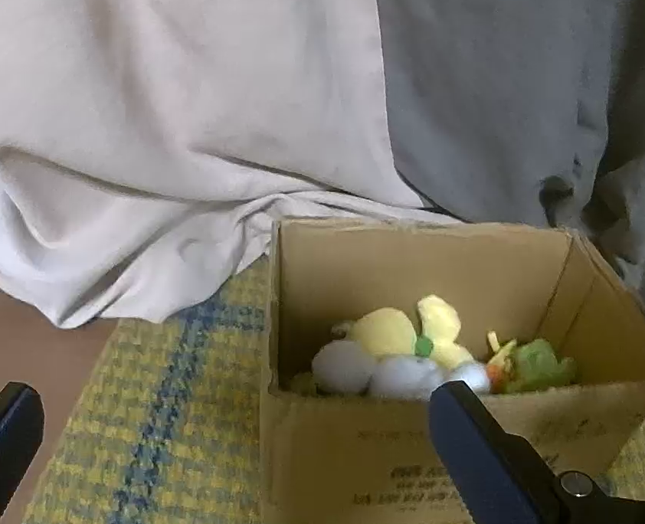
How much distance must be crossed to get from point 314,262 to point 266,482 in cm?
15.2

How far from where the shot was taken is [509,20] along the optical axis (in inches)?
12.99

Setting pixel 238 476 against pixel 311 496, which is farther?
pixel 238 476

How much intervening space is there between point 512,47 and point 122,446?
1.474ft

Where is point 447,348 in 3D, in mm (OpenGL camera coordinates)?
(96, -64, -343)

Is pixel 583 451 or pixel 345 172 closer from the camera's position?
pixel 583 451

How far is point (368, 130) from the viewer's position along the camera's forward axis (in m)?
0.467

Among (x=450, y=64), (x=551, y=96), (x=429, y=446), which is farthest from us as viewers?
(x=450, y=64)

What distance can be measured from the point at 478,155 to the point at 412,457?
1.027 feet

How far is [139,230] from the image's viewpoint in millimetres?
418

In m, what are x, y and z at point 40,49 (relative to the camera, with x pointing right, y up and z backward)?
(-0.195, 0.154, -0.267)

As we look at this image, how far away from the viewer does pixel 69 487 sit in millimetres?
281

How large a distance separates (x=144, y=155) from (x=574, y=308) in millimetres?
370

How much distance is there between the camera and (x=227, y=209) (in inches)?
19.20

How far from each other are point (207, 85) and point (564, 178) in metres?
0.346

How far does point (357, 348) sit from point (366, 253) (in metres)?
0.070

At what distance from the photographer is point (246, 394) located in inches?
14.81

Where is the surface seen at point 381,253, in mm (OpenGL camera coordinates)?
(41, 5, -326)

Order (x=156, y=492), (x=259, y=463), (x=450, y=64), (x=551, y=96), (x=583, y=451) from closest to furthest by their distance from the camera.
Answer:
1. (x=583, y=451)
2. (x=156, y=492)
3. (x=259, y=463)
4. (x=551, y=96)
5. (x=450, y=64)

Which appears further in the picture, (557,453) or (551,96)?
(551,96)

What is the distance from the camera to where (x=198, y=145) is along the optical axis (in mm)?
425

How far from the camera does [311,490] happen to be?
0.792ft

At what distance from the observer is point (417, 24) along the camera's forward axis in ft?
1.253
